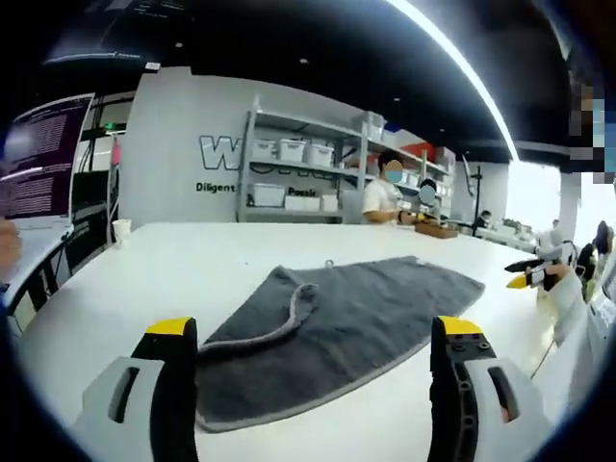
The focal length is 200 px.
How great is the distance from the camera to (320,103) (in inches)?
111.37

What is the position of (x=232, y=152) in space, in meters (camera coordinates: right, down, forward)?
(-1.057, -1.041, 2.421)

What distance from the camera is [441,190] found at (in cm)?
378.0

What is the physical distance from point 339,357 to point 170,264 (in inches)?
17.85

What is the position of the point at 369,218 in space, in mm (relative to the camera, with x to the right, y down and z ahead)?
(463, -107, 1616)

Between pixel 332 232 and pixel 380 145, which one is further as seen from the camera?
pixel 380 145

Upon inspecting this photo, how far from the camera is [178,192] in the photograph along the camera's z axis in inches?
85.96

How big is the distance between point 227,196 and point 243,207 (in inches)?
23.35

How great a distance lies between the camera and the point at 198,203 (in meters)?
2.358

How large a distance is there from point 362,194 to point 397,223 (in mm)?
451

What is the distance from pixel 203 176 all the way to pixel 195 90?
4.117 ft

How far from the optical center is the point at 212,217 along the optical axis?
8.146ft

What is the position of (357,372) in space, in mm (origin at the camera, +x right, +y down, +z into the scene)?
(52, 163, 190)

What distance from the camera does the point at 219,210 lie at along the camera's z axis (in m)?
2.513

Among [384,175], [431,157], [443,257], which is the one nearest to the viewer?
[443,257]

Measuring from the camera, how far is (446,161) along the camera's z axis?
3.892 metres

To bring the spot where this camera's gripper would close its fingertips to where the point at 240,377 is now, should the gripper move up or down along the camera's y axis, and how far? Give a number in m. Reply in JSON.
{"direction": "down", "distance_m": 0.103}

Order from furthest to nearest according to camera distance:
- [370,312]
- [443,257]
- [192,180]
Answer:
[192,180] → [443,257] → [370,312]

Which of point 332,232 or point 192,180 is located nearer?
point 332,232

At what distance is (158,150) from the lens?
6.187 feet

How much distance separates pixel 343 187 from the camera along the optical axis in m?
3.245

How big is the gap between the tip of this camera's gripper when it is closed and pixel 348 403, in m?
0.134

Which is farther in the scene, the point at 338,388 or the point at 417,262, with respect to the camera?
the point at 417,262

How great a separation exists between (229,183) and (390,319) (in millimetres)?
2630

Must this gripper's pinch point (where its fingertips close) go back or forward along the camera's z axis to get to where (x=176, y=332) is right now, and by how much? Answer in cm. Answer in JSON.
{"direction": "back", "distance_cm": 4.4}

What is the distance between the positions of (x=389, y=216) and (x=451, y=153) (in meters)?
4.797

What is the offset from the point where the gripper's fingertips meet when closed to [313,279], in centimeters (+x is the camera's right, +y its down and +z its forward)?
(0.5, 5.7, 32.1)
